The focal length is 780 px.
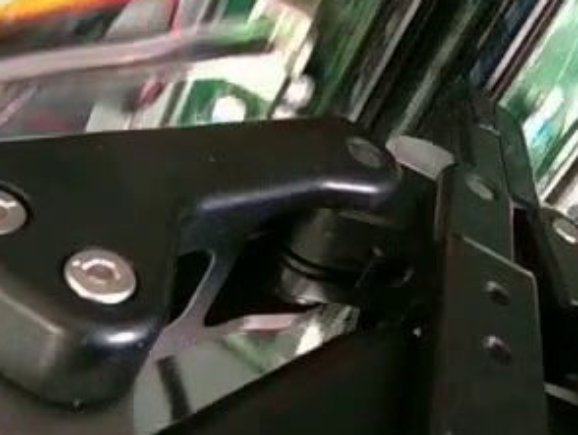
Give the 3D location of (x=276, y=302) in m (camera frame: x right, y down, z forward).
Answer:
(-0.002, 0.012, 0.116)

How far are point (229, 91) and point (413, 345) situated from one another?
0.115 metres

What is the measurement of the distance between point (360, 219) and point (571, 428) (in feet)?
0.136

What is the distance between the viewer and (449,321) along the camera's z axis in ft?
0.277

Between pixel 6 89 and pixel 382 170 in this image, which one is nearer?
pixel 382 170

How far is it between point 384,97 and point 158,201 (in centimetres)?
10.5

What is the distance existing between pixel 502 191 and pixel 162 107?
0.114m

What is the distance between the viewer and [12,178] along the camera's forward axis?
0.279ft

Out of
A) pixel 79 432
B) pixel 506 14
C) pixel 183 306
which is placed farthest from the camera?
pixel 506 14

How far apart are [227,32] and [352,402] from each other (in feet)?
0.305

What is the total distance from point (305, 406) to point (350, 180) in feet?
0.140

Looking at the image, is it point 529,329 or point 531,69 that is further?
point 531,69

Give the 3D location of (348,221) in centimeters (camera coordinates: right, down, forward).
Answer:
(0.9, 0.1, 11.2)

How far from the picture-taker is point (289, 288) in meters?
0.116

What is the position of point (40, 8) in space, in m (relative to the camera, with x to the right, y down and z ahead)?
(-0.041, -0.035, 0.138)

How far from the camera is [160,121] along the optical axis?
0.215 metres

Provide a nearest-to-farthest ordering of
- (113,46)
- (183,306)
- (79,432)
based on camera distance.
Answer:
(79,432)
(183,306)
(113,46)

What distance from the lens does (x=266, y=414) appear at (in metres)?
0.075

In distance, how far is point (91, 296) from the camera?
0.076m

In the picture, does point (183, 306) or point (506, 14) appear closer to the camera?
point (183, 306)

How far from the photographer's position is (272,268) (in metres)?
0.116

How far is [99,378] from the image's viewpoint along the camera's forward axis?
0.076 meters

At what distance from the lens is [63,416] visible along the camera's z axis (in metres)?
0.077
